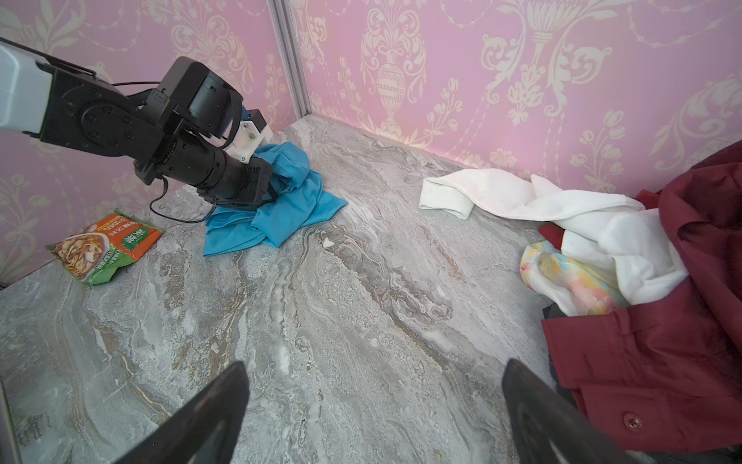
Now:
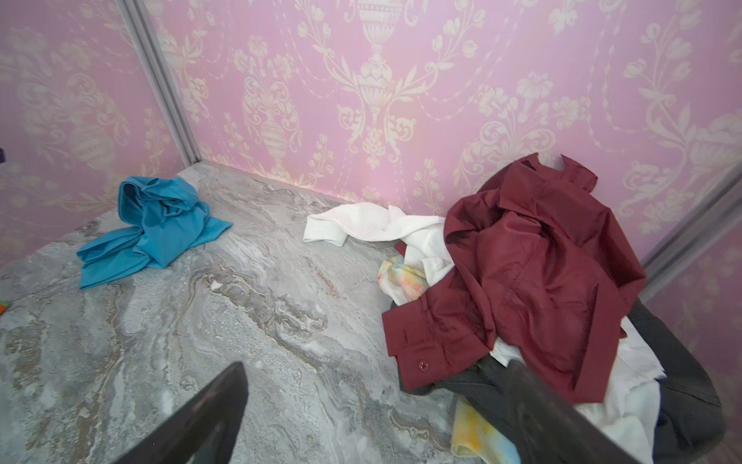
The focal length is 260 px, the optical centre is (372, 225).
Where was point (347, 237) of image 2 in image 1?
[473, 209]
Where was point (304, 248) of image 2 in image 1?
[420, 216]
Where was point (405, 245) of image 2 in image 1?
[561, 230]
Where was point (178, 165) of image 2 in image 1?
[290, 116]
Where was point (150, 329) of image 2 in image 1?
[268, 277]
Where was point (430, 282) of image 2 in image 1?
[632, 293]
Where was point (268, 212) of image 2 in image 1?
[378, 170]
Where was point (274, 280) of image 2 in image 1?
[387, 247]
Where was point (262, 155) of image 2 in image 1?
[374, 107]
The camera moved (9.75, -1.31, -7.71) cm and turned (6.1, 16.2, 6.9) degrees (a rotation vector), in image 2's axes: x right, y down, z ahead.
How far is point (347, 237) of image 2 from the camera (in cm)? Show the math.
In image 1: (473, 209)
Lens distortion: small
Without the rotation = (473, 209) rotated by (-6.1, -16.2, -6.9) degrees = (394, 230)
Shift in x = 394 − 347 = 47 px
Pixels from centre = 394 − 372 = 22 px
Depth = (focal length × move right − pixels from centre × move ahead) ÷ shift = (260 × 9.75 − 22 × (-7.71)) ÷ 47 = (2535 − (-169.62)) ÷ 47 = 2704.62 ÷ 47 = 57.5 cm
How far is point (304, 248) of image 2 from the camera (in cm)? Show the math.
In image 1: (420, 216)
Lens distortion: small
Without the rotation = (420, 216) rotated by (-6.1, -16.2, -6.9) degrees = (346, 243)
Shift in x = 346 − 304 = 42 px
Pixels from centre = 346 − 372 = -26 px
Depth = (focal length × move right − pixels from centre × move ahead) ÷ shift = (260 × 9.75 − (-26) × (-7.71)) ÷ 42 = (2535 − 200.46) ÷ 42 = 2334.54 ÷ 42 = 55.6 cm
